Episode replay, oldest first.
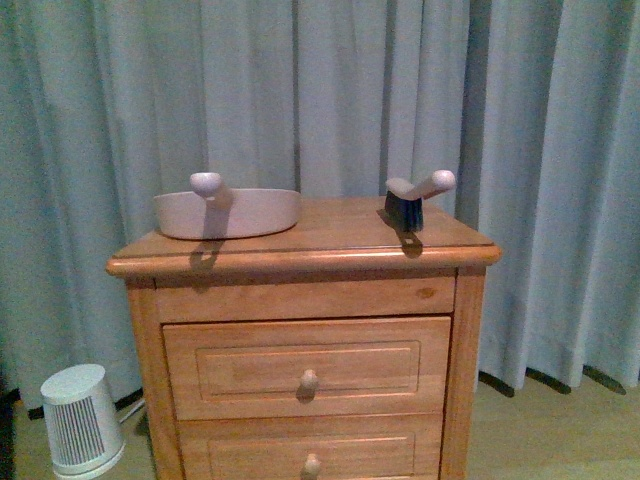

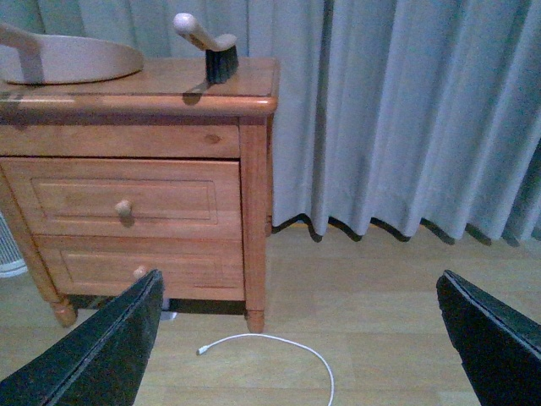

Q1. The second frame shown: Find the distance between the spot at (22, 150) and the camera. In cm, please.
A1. The depth is 49.4 centimetres.

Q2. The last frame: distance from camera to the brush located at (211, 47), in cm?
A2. I'd say 48.9 centimetres.

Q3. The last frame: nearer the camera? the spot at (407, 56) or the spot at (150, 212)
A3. Should be the spot at (150, 212).

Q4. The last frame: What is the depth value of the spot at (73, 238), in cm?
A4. It's 57.4 centimetres away.

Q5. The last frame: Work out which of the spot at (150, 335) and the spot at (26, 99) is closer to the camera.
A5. The spot at (150, 335).

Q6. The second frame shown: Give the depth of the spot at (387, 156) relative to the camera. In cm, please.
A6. It's roughly 88.1 centimetres from the lens.

